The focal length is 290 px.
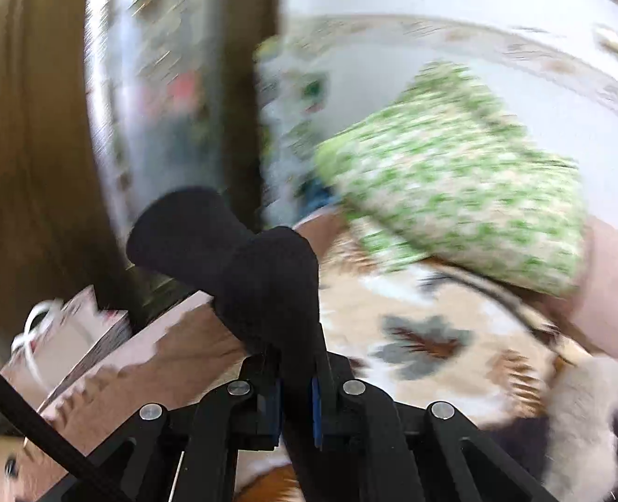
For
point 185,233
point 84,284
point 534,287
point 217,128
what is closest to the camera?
point 185,233

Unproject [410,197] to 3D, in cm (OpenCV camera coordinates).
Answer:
(16.8, -8.9, 44.9)

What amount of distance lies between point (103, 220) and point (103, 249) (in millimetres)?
74

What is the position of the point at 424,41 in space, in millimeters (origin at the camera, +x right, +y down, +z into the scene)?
(319, -569, 578)

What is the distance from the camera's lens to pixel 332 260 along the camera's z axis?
1.693 feet

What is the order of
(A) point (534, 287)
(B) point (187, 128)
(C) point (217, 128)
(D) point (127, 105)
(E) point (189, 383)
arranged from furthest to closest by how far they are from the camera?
(C) point (217, 128), (B) point (187, 128), (D) point (127, 105), (A) point (534, 287), (E) point (189, 383)

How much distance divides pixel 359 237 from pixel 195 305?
319 mm

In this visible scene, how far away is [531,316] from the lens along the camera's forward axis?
39.0 cm

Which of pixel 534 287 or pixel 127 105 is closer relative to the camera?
pixel 534 287

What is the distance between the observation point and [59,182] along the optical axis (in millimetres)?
420

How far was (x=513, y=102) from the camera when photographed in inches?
20.25

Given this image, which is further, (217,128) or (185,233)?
(217,128)

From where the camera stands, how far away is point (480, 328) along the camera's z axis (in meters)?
0.396

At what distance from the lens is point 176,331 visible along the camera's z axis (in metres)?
0.349

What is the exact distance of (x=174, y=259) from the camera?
0.107m

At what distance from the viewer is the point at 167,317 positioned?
38.6cm

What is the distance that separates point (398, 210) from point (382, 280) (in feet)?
0.405

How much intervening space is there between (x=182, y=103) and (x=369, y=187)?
0.509 metres

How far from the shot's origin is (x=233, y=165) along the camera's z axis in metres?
0.806

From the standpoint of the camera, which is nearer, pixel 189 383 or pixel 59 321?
pixel 189 383

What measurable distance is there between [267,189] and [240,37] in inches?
18.37

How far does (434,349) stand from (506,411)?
0.150 m

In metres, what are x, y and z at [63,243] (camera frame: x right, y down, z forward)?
(-0.549, -0.021, 0.469)
